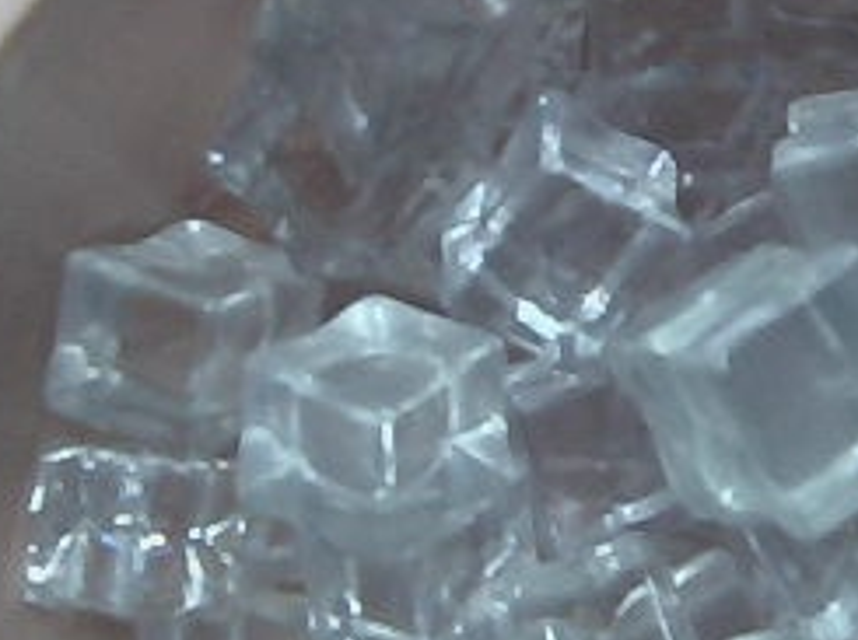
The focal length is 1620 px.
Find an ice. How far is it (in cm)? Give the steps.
Position in the image: (162, 313)
Edge pixels: (155, 445), (207, 224)
Size in pixels = sqrt((207 - 155)^2 + (445 - 224)^2) = 227 px
Real size: about 2.6 cm
Distance from the camera = focal length * real size / size in pixels = 1620 * 2.6 / 227 = 18.6 cm
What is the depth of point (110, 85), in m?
0.164
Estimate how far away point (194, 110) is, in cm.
18.4
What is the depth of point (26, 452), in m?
0.182
